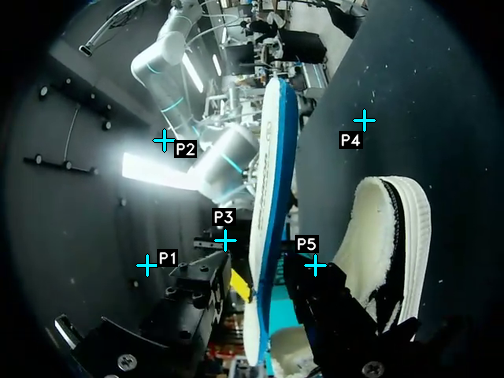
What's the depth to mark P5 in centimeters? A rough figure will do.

Around 9 centimetres

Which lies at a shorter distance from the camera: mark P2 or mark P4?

Mark P4

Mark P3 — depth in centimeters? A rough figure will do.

Around 20 centimetres

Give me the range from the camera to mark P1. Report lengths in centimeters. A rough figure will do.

Around 243 centimetres

